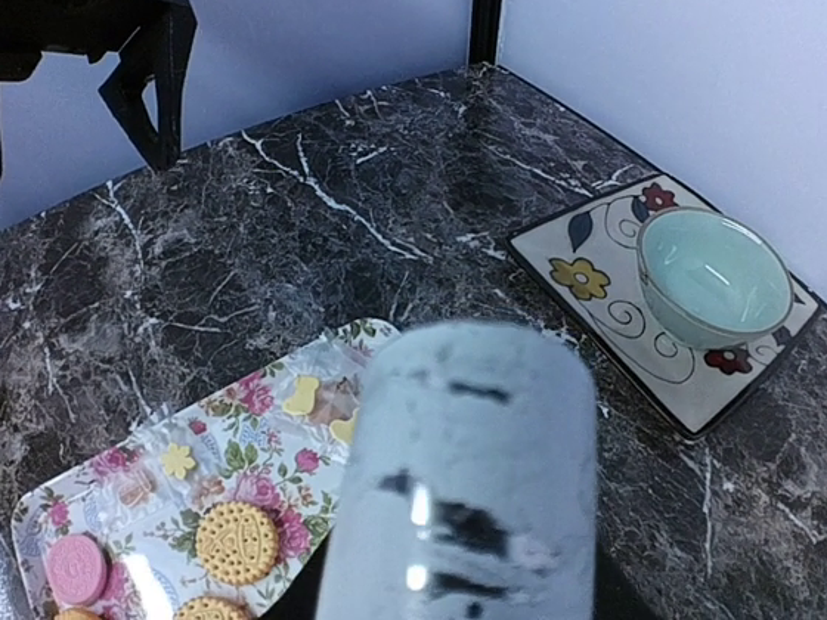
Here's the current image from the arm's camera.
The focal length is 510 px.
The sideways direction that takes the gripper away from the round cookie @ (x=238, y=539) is right.
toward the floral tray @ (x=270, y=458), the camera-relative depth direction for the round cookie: farther
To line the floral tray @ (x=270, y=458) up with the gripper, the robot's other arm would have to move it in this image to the right.
